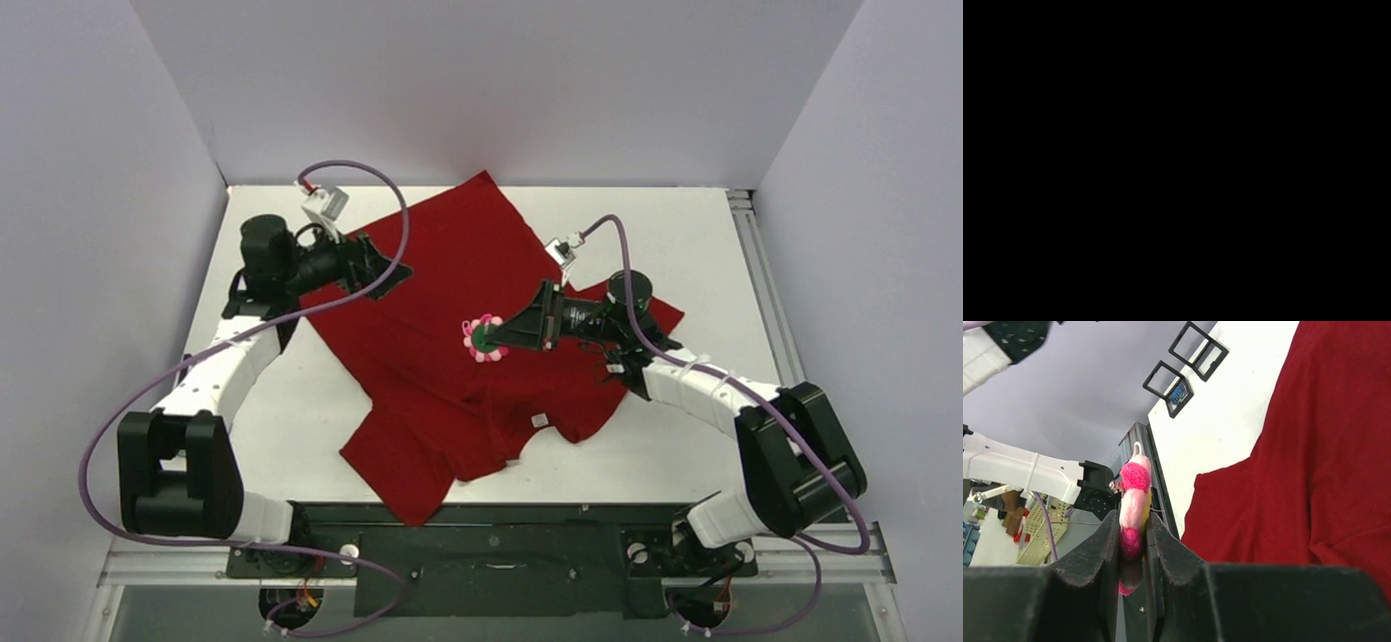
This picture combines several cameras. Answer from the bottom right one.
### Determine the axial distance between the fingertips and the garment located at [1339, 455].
0.126 metres.

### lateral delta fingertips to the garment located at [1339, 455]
0.207 metres right.

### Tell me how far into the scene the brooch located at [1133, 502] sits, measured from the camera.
0.120 metres.

